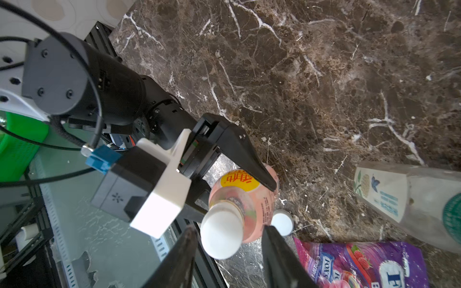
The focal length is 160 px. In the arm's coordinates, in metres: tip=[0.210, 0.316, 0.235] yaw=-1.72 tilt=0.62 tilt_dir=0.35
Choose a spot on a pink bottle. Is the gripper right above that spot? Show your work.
Pink bottle: pixel (240, 202)
Going straight down, the gripper lands at: (238, 224)
Gap right in the image ≈ -0.005 m
Gap up in the image ≈ 0.007 m
Image right, in the arm's axes = (cos(yaw), sin(yaw)) = (cos(-1.72), sin(-1.72)) = (-0.149, -0.989)
Image up, in the arm's axes = (-sin(yaw), cos(yaw)) = (0.989, -0.149)
Move = gap right × image right + gap up × image up = -0.005 × (-0.149, -0.989) + 0.007 × (0.989, -0.149) = (0.008, 0.004) m
Goal = tip + move = (0.210, 0.316) + (0.008, 0.004) = (0.218, 0.320) m
Length of the move = √(0.008² + 0.004²) = 0.009 m
Lined up (within 0.02 m)? 0.009 < 0.02, so yes
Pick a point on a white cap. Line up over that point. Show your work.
White cap: pixel (221, 227)
Going straight down, the gripper lands at: (238, 224)
Gap right in the image ≈ -0.011 m
Gap up in the image ≈ -0.003 m
Image right, in the arm's axes = (cos(yaw), sin(yaw)) = (cos(-1.72), sin(-1.72)) = (-0.149, -0.989)
Image up, in the arm's axes = (-sin(yaw), cos(yaw)) = (0.989, -0.149)
Move = gap right × image right + gap up × image up = -0.011 × (-0.149, -0.989) + (-0.003) × (0.989, -0.149) = (-0.001, 0.011) m
Goal = tip + move = (0.210, 0.316) + (-0.001, 0.011) = (0.209, 0.327) m
Length of the move = √((-0.001)² + 0.011²) = 0.011 m
Lined up before the move (within 0.02 m)? 0.011 < 0.02, so yes
